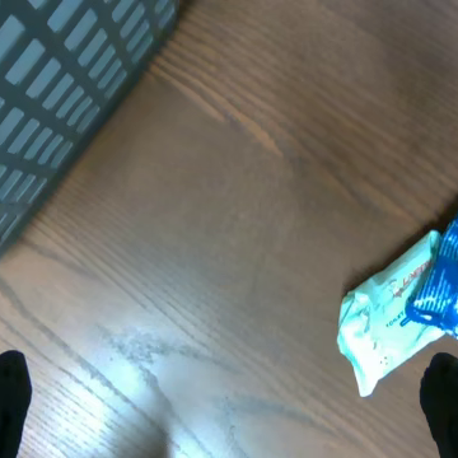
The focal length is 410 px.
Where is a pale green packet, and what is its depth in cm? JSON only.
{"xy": [382, 337], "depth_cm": 32.6}
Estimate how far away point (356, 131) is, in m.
0.371
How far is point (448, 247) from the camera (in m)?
0.323
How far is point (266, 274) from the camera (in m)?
0.368
